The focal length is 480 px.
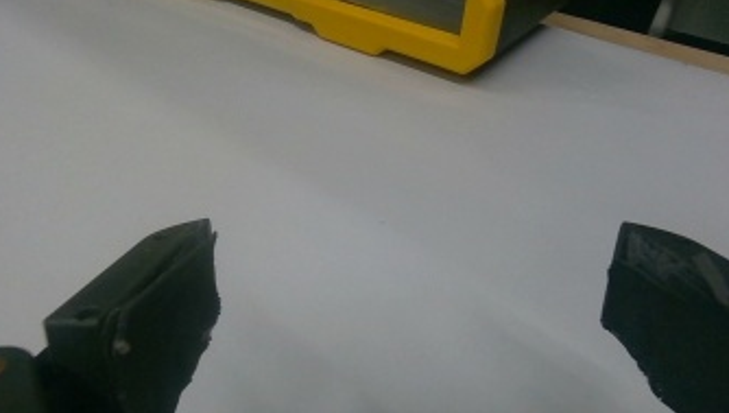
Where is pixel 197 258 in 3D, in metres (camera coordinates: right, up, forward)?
(-0.030, -0.009, 0.084)

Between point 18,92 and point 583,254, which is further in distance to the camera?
point 18,92

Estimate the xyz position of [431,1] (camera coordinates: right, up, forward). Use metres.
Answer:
(0.040, 0.125, 0.292)

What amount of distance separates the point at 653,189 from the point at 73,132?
0.29 m

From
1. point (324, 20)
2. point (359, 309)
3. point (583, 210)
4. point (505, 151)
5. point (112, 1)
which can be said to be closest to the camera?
point (359, 309)

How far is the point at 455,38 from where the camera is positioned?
0.954 feet

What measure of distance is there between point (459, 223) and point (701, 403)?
0.14m

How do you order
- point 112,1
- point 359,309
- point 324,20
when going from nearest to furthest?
point 359,309
point 324,20
point 112,1

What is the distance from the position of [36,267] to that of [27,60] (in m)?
0.20

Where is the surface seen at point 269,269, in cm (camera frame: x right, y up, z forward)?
(-3.6, -2.4, 17.9)

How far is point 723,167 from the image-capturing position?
0.789ft

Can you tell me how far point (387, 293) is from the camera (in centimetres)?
17.2

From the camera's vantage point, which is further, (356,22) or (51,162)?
(356,22)

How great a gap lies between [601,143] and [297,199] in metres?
0.17

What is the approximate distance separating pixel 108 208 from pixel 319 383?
12.4 centimetres

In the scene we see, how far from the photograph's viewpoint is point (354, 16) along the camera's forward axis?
318mm

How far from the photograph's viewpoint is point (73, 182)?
0.705ft

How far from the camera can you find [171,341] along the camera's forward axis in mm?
76

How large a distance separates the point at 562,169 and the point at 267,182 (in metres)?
0.14

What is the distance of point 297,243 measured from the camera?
0.624ft

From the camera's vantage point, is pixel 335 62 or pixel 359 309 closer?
pixel 359 309

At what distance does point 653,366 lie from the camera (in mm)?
80

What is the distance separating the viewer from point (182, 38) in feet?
1.12
